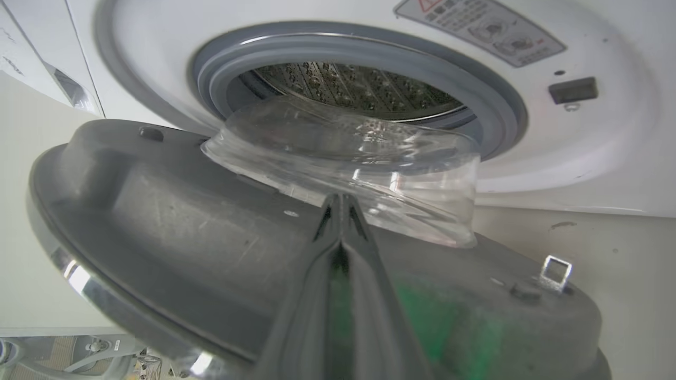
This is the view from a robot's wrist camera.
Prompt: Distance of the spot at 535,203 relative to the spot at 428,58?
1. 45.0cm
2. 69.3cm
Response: 1.

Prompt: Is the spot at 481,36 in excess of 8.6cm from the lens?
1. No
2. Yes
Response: 2.

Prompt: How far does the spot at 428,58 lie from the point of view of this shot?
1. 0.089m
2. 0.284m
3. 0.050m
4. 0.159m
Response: 4.

